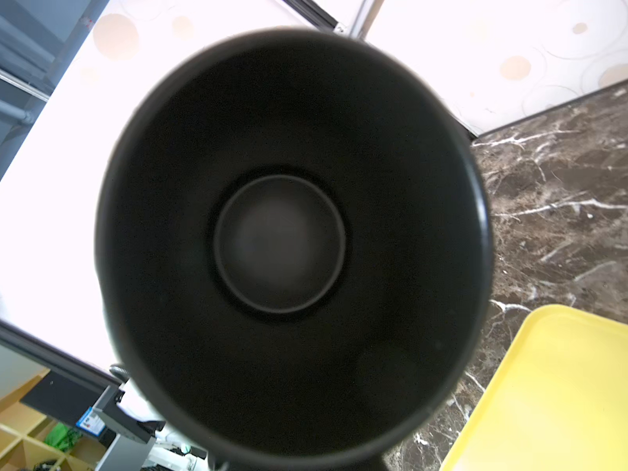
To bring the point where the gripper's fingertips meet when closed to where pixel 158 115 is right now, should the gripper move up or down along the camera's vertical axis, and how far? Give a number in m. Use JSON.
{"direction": "up", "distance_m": 0.073}

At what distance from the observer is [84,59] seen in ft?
1.998

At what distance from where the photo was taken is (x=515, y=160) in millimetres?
535

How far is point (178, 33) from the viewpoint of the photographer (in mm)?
641

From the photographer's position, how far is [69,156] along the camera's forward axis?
0.617m

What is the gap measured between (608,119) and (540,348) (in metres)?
0.347

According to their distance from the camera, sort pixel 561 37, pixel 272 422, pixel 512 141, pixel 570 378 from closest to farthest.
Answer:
pixel 272 422 → pixel 570 378 → pixel 561 37 → pixel 512 141

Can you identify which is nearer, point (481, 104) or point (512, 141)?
point (512, 141)

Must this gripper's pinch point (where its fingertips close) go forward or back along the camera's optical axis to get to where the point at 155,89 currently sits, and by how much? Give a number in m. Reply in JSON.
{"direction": "back", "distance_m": 0.044}

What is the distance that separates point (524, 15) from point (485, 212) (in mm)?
605

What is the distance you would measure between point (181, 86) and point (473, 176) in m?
0.066

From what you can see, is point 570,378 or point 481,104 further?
point 481,104

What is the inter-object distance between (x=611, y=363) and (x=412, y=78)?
0.370m

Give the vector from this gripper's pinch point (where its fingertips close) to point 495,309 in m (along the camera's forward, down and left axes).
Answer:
(0.313, 0.055, -0.279)

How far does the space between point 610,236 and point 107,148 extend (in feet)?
3.073

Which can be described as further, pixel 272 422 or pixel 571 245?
pixel 571 245

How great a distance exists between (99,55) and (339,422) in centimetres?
88.2

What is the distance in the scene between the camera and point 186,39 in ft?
2.115

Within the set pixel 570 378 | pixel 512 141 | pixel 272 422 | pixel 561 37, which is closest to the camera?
pixel 272 422

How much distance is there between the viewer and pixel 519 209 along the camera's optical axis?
0.465m

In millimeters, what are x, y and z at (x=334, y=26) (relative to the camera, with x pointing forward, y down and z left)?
(676, -505, -54)

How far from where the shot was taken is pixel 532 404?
30.5 centimetres

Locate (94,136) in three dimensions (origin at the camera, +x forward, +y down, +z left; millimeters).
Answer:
(623, -226, 537)

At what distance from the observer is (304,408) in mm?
73

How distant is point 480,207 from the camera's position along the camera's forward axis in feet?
0.203

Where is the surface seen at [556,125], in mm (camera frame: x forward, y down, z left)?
(492, -189, -442)

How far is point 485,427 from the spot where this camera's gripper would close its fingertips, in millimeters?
363
